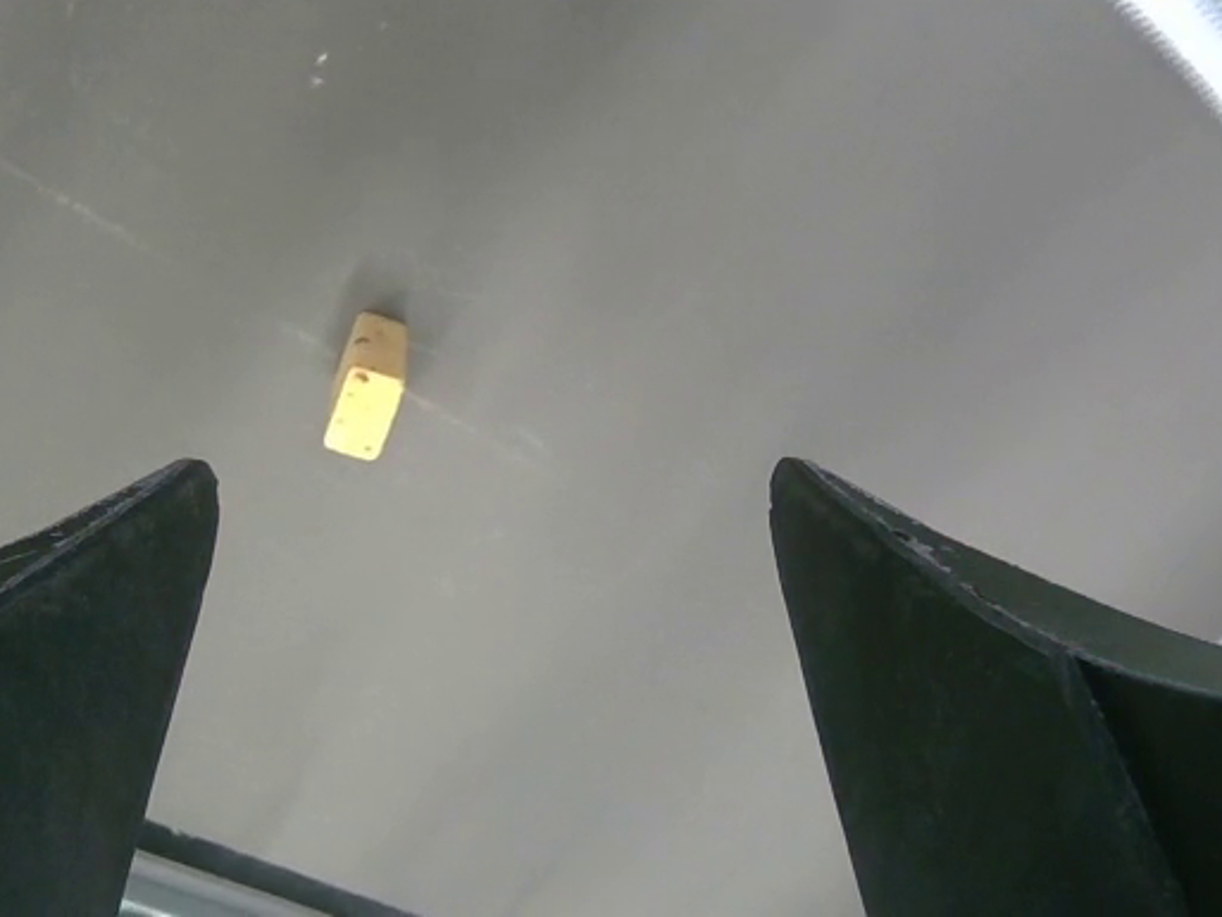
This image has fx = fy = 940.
- how wide the tiny tan nub near (375, 367) is? [millimeters] Return JSON.
- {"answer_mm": 15}
